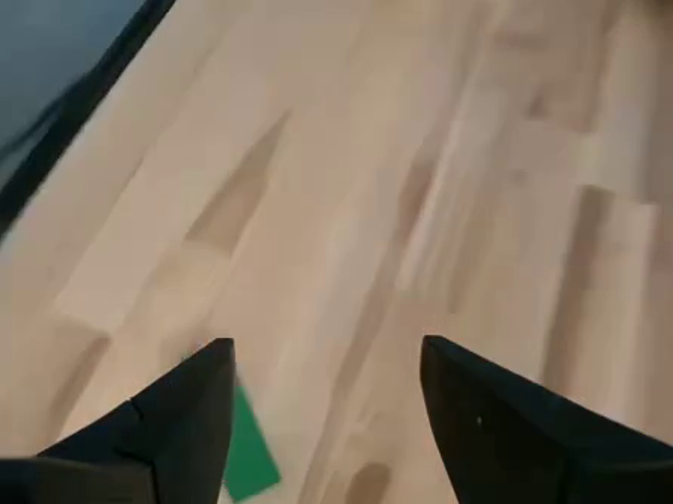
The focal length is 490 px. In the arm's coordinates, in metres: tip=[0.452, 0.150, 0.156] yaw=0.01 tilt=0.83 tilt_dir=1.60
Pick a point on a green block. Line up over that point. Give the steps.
Green block: pixel (252, 476)
Where the gripper would land: (312, 448)
Gap right in the picture ≈ -0.029 m
Gap up in the picture ≈ -0.013 m
Picture right, in the arm's axes = (cos(yaw), sin(yaw)) = (cos(0.01), sin(0.01)) = (1.000, 0.010)
Picture up, in the arm's axes = (-sin(yaw), cos(yaw)) = (-0.010, 1.000)
Move = gap right × picture right + gap up × picture up = -0.029 × (1.000, 0.010) + (-0.013) × (-0.010, 1.000) = (-0.029, -0.013) m
Goal = tip + move = (0.452, 0.150) + (-0.029, -0.013) = (0.423, 0.137) m
Distance to move = √((-0.029)² + (-0.013)²) = 0.032 m
Lined up before moving (within 0.02 m)? 0.032 ≥ 0.02, so no
